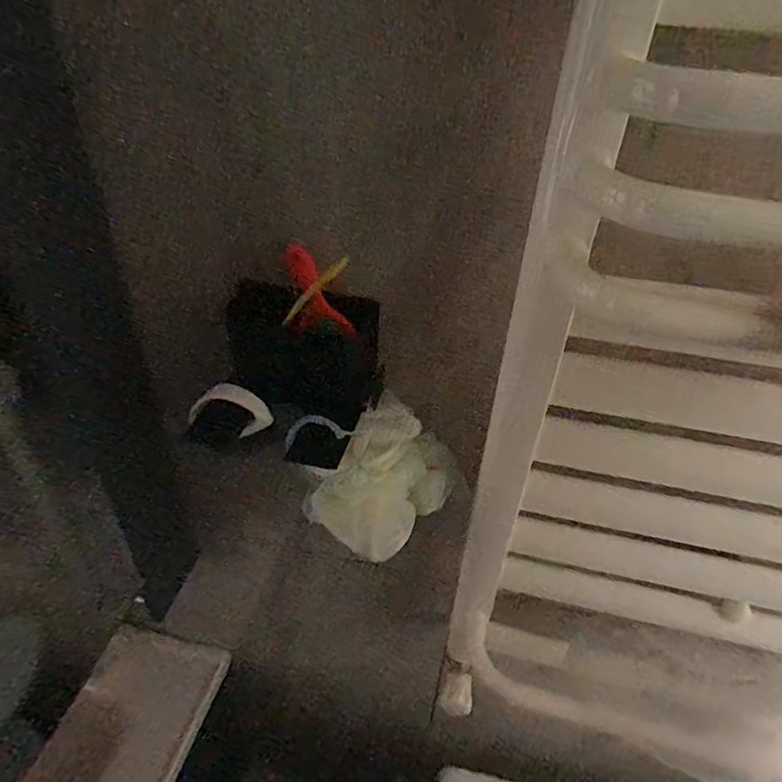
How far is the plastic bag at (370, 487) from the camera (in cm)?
51.5
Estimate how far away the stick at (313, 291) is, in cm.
48.2
